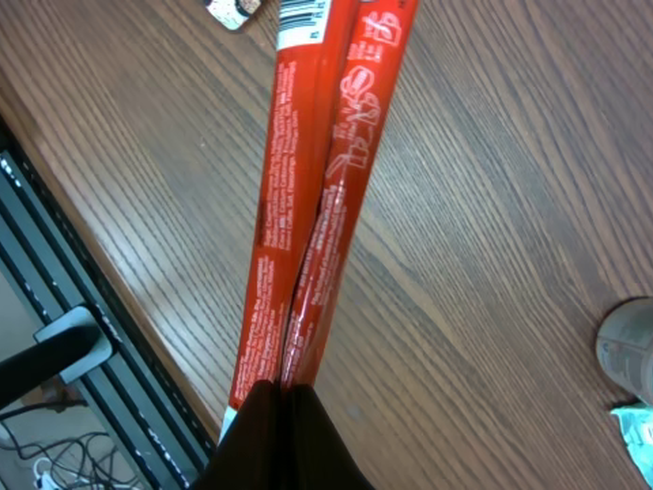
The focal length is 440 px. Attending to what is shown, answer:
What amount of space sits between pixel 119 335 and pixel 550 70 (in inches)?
14.43

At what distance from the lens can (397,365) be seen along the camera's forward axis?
0.336 metres

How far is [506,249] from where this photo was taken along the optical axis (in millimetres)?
325

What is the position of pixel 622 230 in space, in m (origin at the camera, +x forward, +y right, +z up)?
(0.322, 0.204, 0.010)

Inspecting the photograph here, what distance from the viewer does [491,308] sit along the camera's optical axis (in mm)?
330

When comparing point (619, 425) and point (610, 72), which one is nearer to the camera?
point (610, 72)

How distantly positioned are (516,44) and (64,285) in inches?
14.63

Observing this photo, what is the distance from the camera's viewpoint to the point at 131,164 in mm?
328

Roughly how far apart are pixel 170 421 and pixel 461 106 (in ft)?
1.058

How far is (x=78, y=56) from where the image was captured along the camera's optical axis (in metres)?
0.321

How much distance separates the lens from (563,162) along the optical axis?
0.319 metres

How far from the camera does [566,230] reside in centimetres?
32.3

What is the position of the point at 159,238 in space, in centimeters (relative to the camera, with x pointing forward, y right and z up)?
(33.3, -13.0, 0.5)

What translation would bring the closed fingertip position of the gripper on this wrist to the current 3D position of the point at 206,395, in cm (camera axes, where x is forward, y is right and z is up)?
(25.0, -8.8, -8.5)

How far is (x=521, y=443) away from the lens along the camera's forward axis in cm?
33.9

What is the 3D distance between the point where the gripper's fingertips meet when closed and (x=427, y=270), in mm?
248

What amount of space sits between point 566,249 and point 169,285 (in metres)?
0.293

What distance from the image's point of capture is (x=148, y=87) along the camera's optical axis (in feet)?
1.055

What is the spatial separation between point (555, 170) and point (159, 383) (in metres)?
0.331

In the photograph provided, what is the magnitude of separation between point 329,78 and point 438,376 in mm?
292

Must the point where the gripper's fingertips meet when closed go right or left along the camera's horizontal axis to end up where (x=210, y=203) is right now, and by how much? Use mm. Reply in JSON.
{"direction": "left", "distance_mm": 80}

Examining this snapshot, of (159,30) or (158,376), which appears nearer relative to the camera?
(159,30)

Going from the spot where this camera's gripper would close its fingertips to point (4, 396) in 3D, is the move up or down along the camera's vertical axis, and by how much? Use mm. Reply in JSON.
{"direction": "down", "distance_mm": 56}

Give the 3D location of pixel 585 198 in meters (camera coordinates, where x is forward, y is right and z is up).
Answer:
(0.321, 0.179, 0.033)
